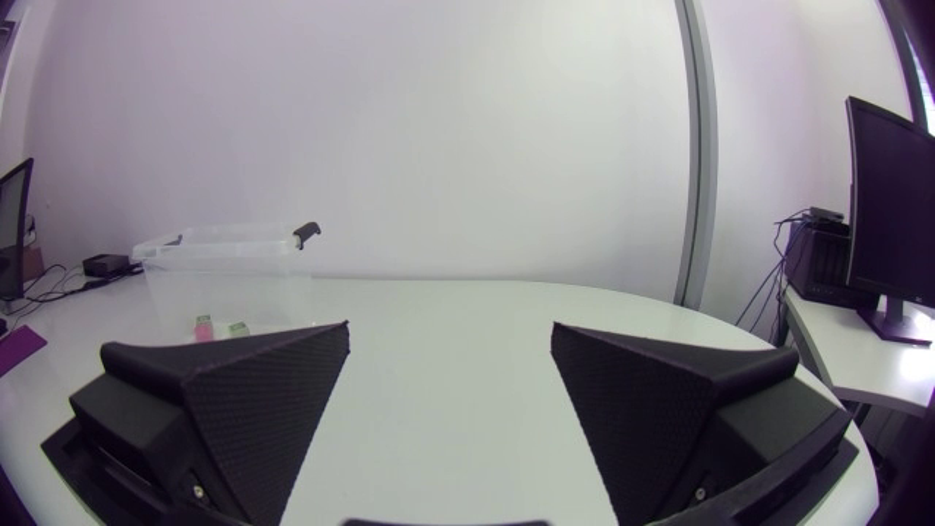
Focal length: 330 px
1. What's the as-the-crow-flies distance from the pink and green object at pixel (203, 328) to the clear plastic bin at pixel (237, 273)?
It comes to 0.124 metres.
